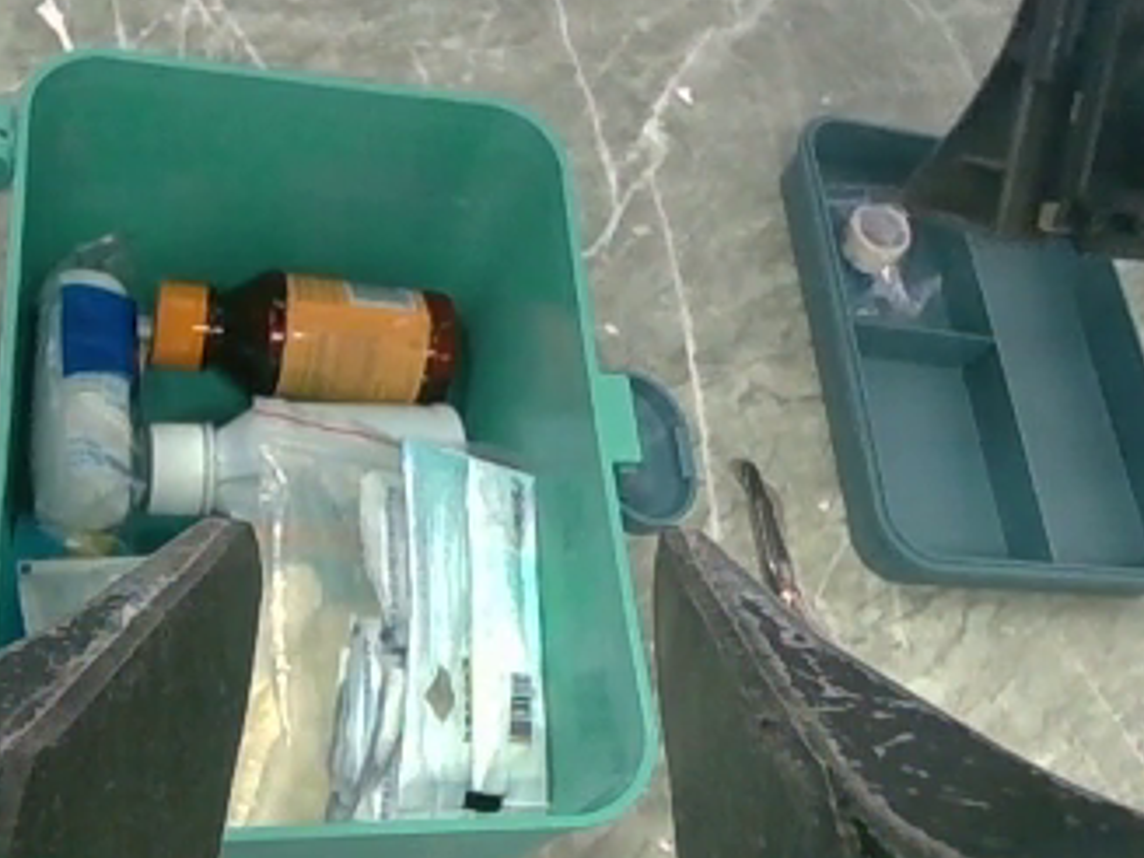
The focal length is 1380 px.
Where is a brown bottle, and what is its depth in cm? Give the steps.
Position in the image: (288, 334)
Edge pixels: (156, 324), (460, 352)
Apparent span = √((460 − 156)² + (352 − 324)²) = 305 px
True span ≈ 10.0 cm
Depth = focal length × true span / apparent span = 1380 × 10.0 / 305 = 45.2 cm
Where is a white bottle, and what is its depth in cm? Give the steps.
Position in the image: (204, 471)
Edge pixels: (149, 483), (453, 412)
Apparent span = √((453 − 149)² + (483 − 412)²) = 312 px
True span ≈ 10.0 cm
Depth = focal length × true span / apparent span = 1380 × 10.0 / 312 = 44.2 cm
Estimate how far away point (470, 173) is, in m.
0.437
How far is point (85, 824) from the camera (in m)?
0.088
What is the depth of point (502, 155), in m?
0.427
